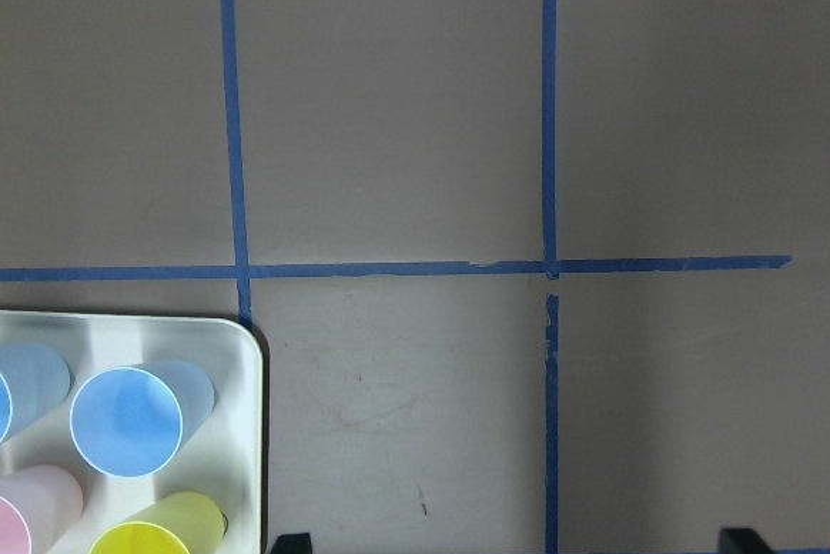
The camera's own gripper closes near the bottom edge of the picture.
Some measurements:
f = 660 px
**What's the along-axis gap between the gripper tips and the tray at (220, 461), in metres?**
0.359m

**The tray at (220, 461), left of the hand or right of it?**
left

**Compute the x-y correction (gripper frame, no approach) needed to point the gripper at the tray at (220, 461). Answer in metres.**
0.208m left, 0.108m down

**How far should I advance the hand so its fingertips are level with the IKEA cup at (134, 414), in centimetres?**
33.5cm

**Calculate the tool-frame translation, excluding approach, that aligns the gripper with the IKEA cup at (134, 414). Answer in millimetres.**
263mm left, 63mm down

